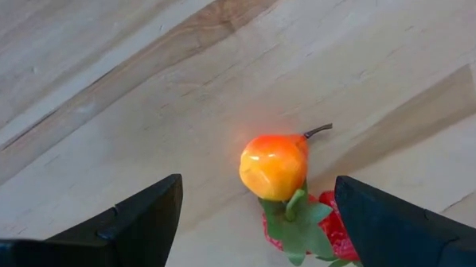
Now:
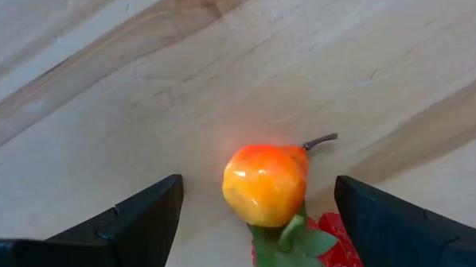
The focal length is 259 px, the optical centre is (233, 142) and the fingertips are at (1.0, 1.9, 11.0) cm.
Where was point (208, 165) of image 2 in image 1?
[226, 153]
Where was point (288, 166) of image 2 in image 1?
[292, 151]
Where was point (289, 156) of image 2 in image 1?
[293, 144]
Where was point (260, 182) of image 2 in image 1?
[270, 164]
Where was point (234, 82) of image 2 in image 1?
[246, 83]
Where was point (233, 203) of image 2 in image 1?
[248, 182]
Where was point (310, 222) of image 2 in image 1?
[311, 197]
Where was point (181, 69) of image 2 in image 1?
[203, 74]
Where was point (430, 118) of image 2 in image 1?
[411, 109]
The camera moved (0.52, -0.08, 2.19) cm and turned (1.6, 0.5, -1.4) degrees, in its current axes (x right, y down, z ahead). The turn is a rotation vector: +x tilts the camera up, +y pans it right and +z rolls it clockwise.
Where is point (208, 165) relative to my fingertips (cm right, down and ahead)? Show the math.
Match in image 1: (226, 153)
Lens distortion: small
Without the rotation = (226, 153) rotated by (-1.6, -0.5, 1.4) degrees = (223, 160)
Disparity in x = 223 − 208 = 15 px
Pixels from centre = 223 − 233 = -10 px
Depth = (focal length × move right − pixels from centre × move ahead) ÷ disparity = (259 × 0.52 − (-10) × 2.19) ÷ 15 = (134.68 − (-21.9)) ÷ 15 = 156.58 ÷ 15 = 10.4 cm
Right of the camera = (x − centre x) × depth ÷ focal length = (208 − 233) × 10.4 ÷ 259 = -1.0 cm
Down from the camera = (y − centre y) × depth ÷ focal length = (165 − 142) × 10.4 ÷ 259 = 0.9 cm
From the fingertips = (right, down, depth) − fingertips = (-1.0, 0.9, 10.4) − (1.0, 1.9, 11.0) = (-2.0, -1.0, -0.6) cm
Between the fingers? maybe
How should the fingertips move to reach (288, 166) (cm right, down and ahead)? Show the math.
Match in image 1: (292, 151)
Lens distortion: small
Without the rotation = (292, 151) rotated by (-1.6, -0.5, 1.4) degrees = (289, 160)
Disparity in y = 160 − 166 = -6 px, too small to triangulate
Depth by eye ≈ 9.0 cm
Right of the camera = (x − centre x) × depth ÷ focal length = (288 − 233) × 9.0 ÷ 259 = 1.9 cm
Down from the camera = (y − centre y) × depth ÷ focal length = (166 − 142) × 9.0 ÷ 259 = 0.8 cm
From the fingertips = (right, down, depth) − fingertips = (1.9, 0.8, 9.0) − (1.0, 1.9, 11.0) = (0.9, -1.1, -2.0) cm
Between the fingers? maybe
